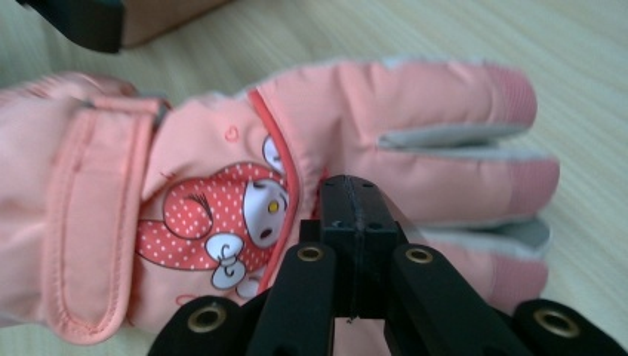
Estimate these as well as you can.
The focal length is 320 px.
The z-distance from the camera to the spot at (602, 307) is 13.9 cm.
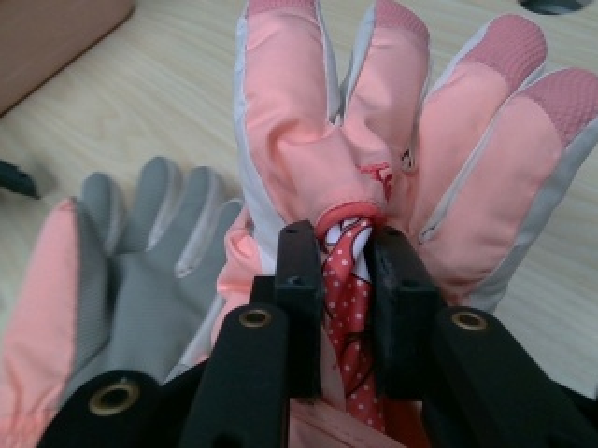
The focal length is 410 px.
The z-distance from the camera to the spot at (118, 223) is 25.2 cm.
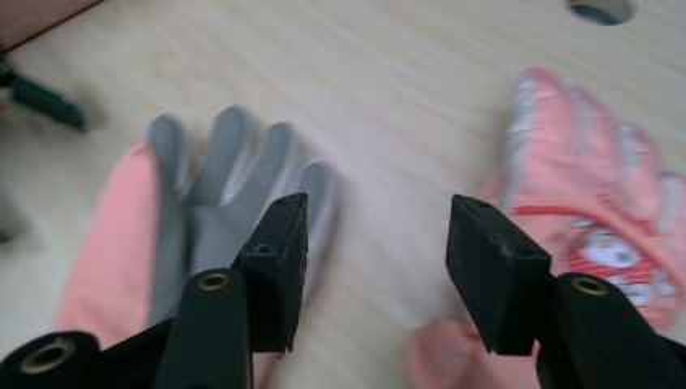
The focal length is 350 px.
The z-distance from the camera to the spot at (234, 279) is 6.7 cm.
